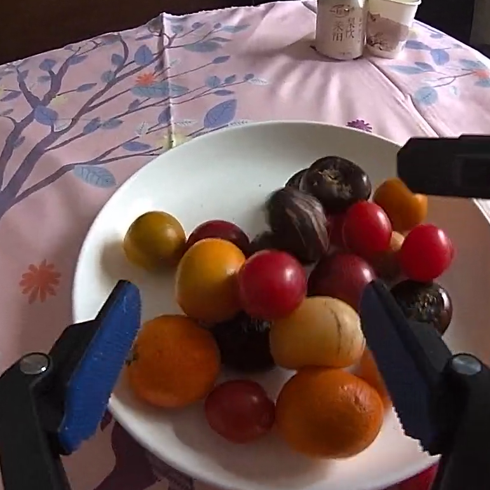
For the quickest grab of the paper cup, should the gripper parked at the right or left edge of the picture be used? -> Right
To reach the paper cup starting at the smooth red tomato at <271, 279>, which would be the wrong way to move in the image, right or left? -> Left
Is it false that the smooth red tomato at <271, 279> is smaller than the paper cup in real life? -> No
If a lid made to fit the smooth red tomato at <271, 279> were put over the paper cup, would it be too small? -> Yes
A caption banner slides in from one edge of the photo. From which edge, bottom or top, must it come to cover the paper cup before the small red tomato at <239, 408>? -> Top
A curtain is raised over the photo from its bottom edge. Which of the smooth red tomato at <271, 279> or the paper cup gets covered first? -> The smooth red tomato
